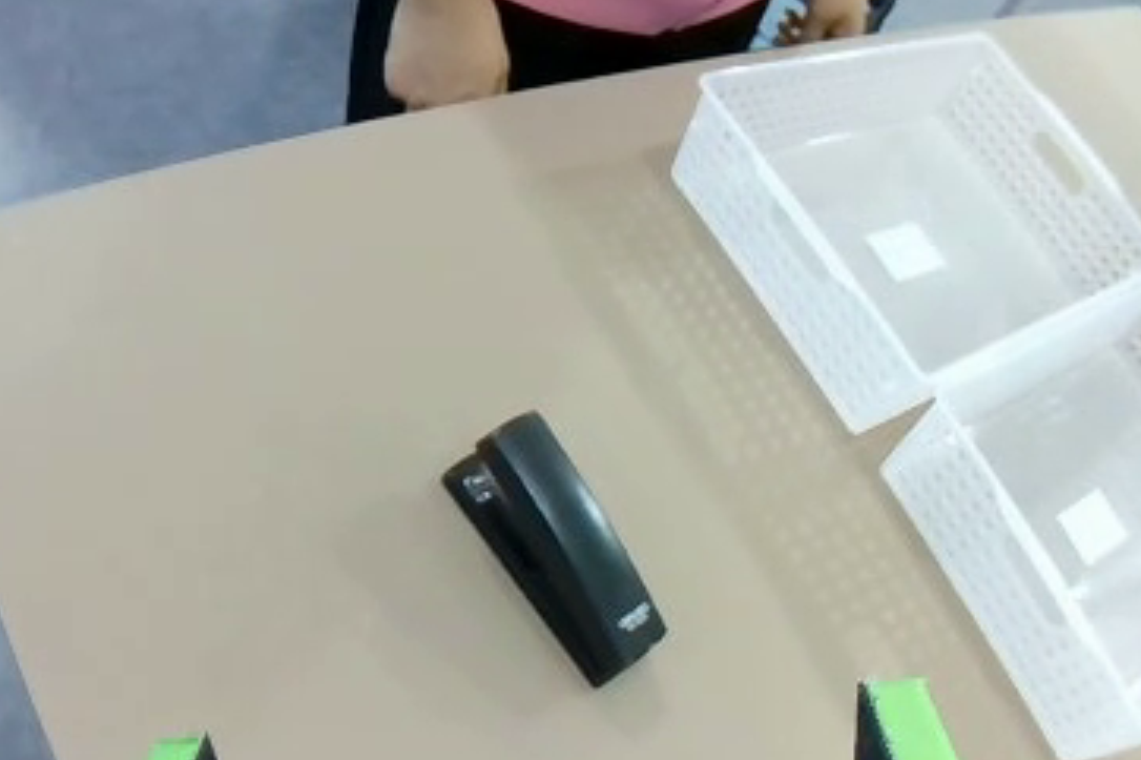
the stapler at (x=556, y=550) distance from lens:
0.466 m.
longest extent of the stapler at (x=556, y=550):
0.114 m.
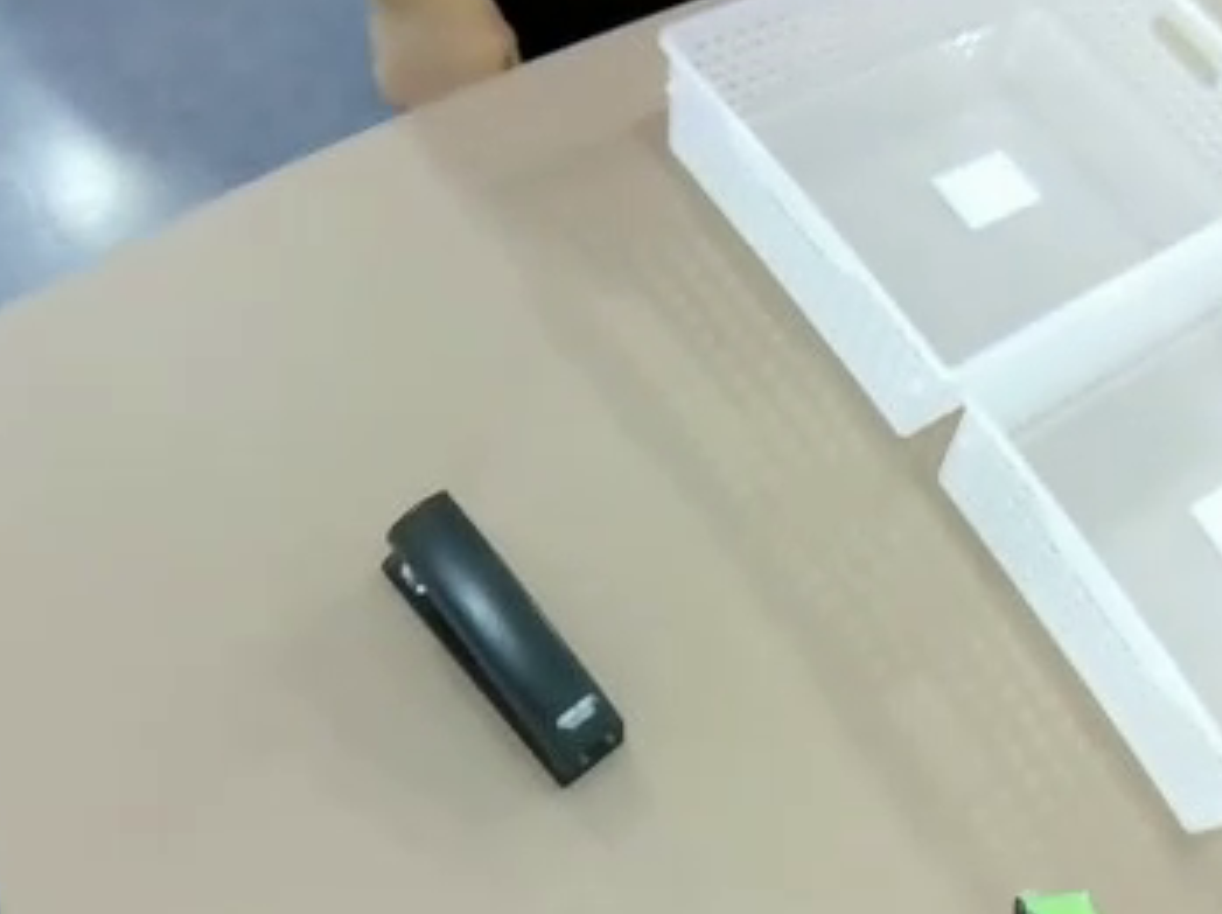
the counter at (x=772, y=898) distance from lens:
0.479 m.
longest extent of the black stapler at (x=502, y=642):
0.116 m.
